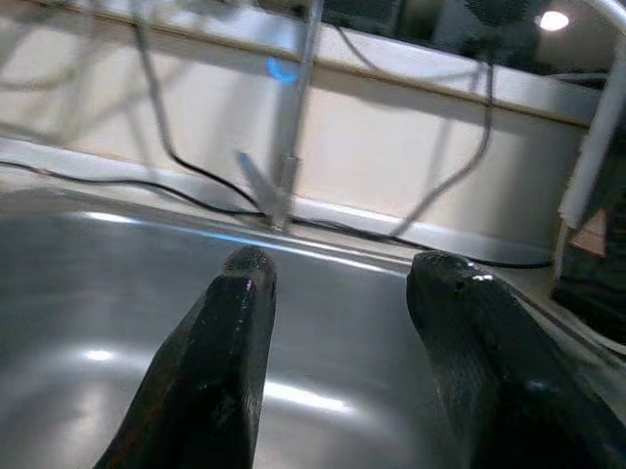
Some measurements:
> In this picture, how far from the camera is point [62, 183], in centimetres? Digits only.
47.4
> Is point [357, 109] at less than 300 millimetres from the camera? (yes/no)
No.
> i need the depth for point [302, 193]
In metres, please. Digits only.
0.519
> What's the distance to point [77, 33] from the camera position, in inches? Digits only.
18.2
